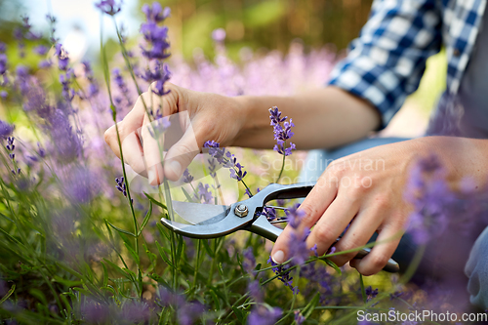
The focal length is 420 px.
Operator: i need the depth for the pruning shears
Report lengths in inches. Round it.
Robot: 14 inches.
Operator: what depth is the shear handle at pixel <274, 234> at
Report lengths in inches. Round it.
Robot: 13 inches.
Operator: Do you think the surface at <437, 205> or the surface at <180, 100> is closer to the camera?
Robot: The surface at <437, 205>.
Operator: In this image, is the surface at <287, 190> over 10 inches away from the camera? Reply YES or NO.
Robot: YES.
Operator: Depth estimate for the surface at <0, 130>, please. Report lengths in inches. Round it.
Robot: 14 inches.
